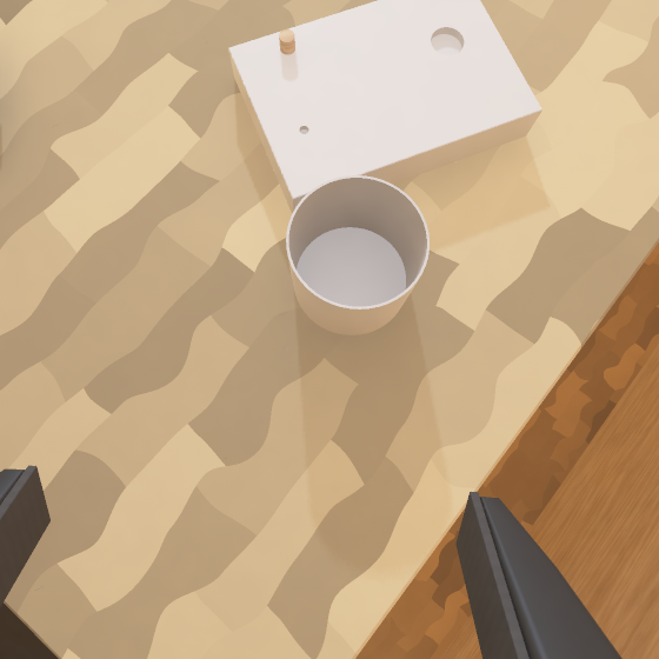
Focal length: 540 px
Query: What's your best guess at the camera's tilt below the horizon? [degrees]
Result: 76 deg
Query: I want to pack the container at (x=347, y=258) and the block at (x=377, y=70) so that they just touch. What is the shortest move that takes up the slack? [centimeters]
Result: 1.4 cm
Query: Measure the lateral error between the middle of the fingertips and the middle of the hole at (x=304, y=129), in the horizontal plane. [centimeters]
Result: 19.8 cm
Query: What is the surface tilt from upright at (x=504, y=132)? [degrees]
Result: 0 deg
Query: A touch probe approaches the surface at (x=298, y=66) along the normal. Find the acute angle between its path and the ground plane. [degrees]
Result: 90 deg
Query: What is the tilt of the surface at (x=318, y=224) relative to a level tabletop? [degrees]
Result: 89 deg
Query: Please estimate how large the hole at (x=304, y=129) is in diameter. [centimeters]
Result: 0.6 cm
